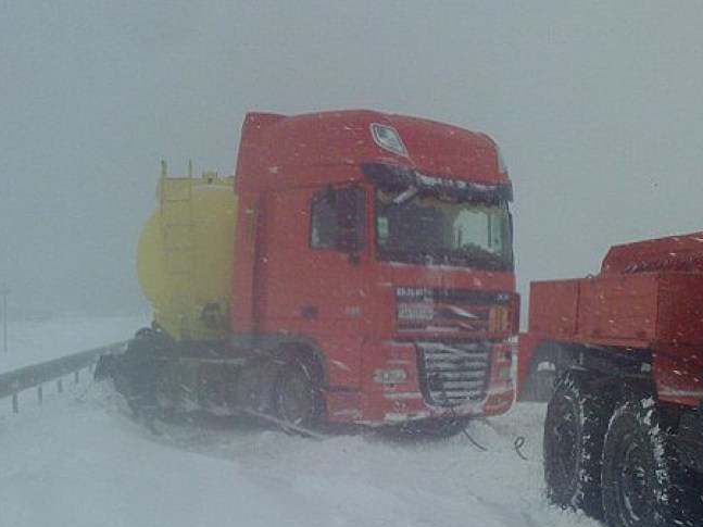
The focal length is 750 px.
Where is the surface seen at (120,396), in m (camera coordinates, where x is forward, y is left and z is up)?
(11.39, 3.50, -2.01)

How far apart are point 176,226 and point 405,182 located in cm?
436

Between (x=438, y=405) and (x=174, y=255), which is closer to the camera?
(x=438, y=405)

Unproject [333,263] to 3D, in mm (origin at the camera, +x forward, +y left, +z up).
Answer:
(8092, 199, 0)

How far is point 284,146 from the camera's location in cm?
892

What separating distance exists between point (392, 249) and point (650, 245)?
2.70 m

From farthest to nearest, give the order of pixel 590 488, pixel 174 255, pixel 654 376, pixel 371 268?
pixel 174 255 → pixel 371 268 → pixel 590 488 → pixel 654 376

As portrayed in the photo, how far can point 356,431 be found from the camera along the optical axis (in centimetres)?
870

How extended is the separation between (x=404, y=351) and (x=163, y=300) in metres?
4.89

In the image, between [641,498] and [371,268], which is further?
[371,268]

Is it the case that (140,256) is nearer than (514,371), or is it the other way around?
(514,371)

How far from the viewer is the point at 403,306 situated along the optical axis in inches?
304

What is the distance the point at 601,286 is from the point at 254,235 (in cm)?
492

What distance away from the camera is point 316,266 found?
829 centimetres

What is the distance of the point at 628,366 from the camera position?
5.12m

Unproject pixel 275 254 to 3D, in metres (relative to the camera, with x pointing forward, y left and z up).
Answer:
(8.89, 0.90, 0.10)

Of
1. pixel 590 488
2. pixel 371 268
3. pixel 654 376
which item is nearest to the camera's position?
pixel 654 376

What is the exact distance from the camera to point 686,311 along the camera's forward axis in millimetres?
4428

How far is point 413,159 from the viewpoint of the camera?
8186 mm

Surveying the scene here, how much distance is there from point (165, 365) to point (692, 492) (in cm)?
806

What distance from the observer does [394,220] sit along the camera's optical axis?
7984 millimetres

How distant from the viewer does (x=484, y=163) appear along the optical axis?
885 centimetres

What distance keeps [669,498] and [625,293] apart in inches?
51.6
